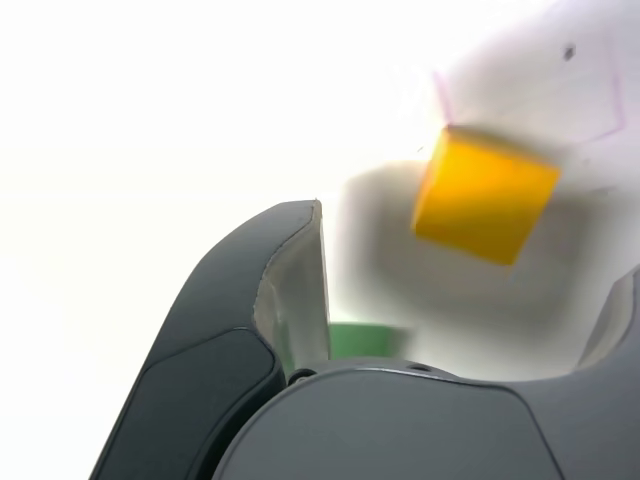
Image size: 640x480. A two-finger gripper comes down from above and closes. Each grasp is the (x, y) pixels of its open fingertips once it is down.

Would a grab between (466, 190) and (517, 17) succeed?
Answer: No

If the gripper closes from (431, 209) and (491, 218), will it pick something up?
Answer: No

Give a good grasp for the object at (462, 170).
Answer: [[386, 180], [566, 190]]

